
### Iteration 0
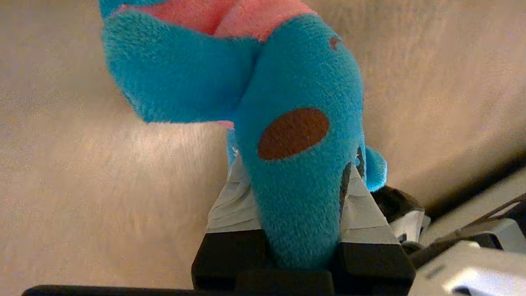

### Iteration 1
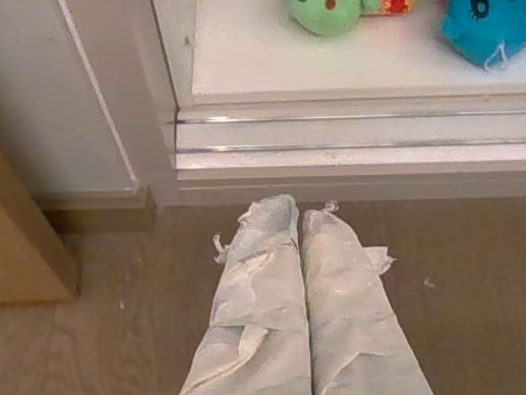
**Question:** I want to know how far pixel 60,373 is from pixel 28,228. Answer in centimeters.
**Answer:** 20.8

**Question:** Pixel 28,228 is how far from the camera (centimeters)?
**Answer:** 63.1

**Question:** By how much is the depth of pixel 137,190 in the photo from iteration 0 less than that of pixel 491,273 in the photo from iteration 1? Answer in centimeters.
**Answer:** 25.3

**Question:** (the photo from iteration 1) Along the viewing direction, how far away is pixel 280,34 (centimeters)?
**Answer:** 87.8

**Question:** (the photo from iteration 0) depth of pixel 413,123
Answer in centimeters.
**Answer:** 95.2

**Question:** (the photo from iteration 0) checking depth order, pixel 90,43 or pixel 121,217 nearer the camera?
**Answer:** pixel 90,43

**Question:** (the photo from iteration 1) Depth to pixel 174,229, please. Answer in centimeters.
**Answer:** 83.6

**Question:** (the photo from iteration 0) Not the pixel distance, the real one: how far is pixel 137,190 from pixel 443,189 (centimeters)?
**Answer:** 78.6

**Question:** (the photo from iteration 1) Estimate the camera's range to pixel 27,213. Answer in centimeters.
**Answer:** 62.7

